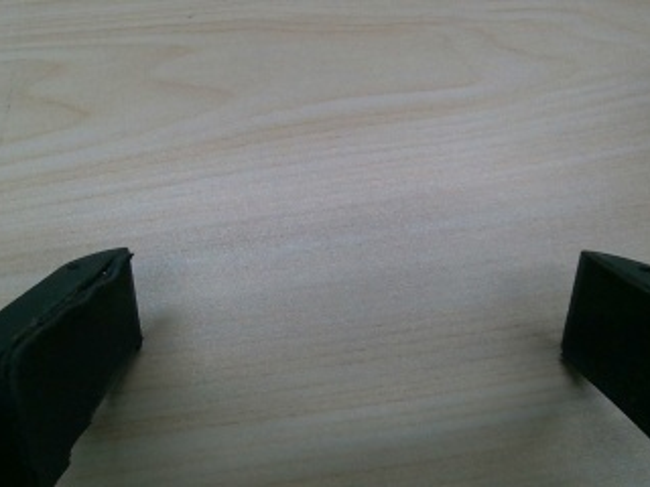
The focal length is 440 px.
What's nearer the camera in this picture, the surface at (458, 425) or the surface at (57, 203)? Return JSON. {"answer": "surface at (458, 425)"}
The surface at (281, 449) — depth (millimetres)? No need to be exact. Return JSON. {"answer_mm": 90}
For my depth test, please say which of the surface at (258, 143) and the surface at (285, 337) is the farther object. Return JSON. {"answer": "surface at (258, 143)"}
